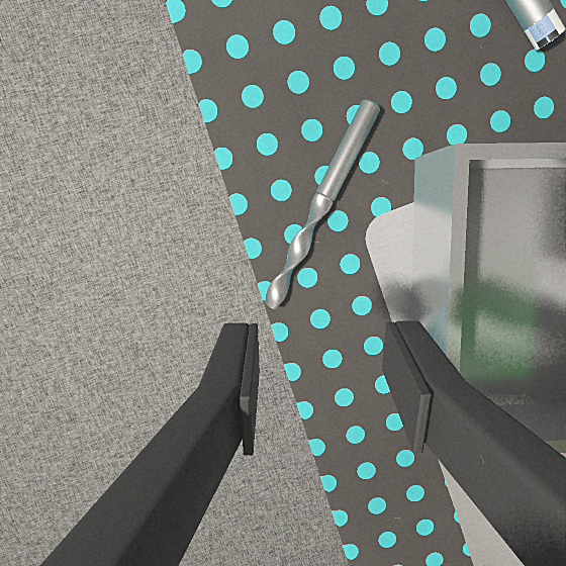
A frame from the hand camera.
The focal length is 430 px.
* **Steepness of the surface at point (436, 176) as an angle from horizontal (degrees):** 90
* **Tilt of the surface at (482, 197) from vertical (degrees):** 90
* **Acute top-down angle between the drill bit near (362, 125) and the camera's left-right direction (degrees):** 63
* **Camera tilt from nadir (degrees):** 10
